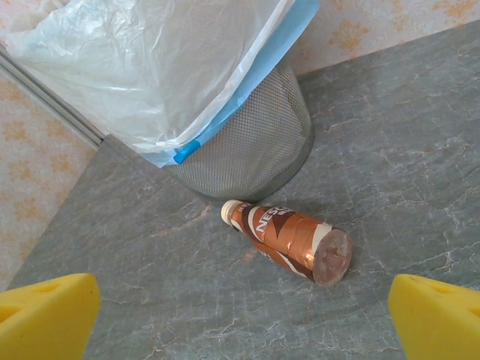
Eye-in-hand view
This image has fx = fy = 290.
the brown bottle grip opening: 0.049 m
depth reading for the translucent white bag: 0.217 m
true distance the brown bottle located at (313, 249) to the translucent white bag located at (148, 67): 0.192 m
